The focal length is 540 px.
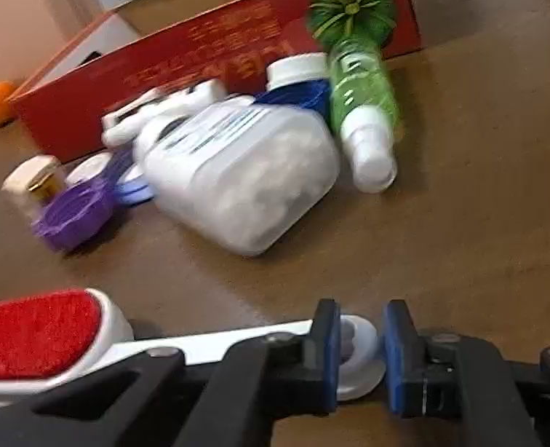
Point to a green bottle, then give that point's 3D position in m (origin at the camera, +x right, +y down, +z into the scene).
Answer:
(358,97), at (0.040, -0.060, 0.254)

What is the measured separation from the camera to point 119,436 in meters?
0.07

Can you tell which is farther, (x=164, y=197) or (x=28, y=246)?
(x=28, y=246)

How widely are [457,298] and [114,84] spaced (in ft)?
1.00

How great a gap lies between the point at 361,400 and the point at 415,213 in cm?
9.0

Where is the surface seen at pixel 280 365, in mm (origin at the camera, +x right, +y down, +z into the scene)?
(1, 26, 99)

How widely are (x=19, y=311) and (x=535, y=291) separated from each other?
199 millimetres

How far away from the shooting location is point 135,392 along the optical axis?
80 millimetres

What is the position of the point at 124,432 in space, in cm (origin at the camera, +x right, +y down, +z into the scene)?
(-2.1, 2.9, 6.9)

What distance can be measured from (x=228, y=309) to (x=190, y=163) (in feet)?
0.21

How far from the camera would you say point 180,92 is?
36.4cm

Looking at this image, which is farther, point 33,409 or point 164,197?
point 164,197

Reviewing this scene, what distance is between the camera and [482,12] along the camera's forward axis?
345mm

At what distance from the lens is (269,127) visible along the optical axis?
0.23 meters

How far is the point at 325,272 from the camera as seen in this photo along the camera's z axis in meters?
0.21

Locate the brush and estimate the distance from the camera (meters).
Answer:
(23, 327), 0.195 meters

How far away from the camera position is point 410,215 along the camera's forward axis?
0.712ft

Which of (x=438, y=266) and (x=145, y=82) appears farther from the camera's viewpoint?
(x=145, y=82)

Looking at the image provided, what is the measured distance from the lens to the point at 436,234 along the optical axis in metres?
0.20
